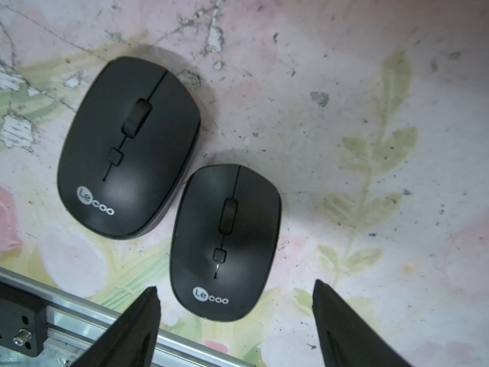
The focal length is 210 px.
[INFO] estimated depth of the black mouse near x=131, y=139: 10 centimetres
[INFO] width across the black mouse near x=131, y=139: 6 centimetres
[INFO] the black mouse near x=131, y=139 tip-to-tip length: 9 centimetres
